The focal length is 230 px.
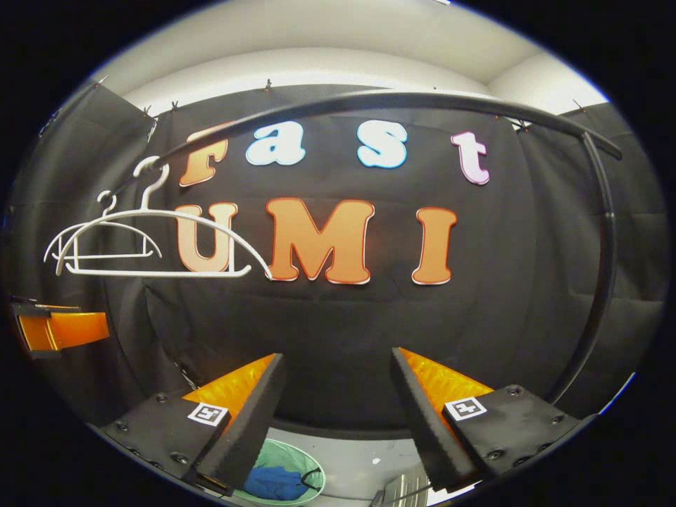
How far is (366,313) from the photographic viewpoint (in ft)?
2.625

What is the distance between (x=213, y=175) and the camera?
74.5 centimetres

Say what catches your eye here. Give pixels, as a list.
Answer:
- post (605,281)
- black rail (415,102)

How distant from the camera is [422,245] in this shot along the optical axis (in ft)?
2.543

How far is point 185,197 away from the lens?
0.745 metres

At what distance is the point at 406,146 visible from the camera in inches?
29.91

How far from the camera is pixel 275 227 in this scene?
0.767m

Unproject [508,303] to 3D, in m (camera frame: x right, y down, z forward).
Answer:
(0.781, 0.249, 0.791)

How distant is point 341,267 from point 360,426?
1.006 metres

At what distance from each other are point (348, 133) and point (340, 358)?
1006mm

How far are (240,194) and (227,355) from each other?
0.786 meters

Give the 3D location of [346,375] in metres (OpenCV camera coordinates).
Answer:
(0.040, 0.585, 0.828)

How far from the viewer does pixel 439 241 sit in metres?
0.769

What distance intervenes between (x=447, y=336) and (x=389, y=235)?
0.533 metres

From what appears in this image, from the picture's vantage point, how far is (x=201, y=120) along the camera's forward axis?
2.373ft
